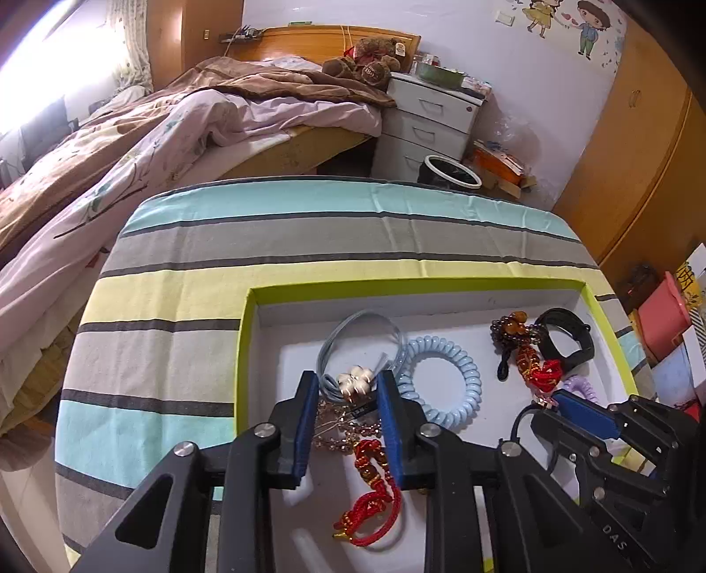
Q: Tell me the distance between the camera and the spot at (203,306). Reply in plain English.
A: It's about 6.0 in away.
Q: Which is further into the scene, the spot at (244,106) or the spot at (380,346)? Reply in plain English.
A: The spot at (244,106) sits farther back.
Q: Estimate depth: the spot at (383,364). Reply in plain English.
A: The spot at (383,364) sits about 5.8 in away.
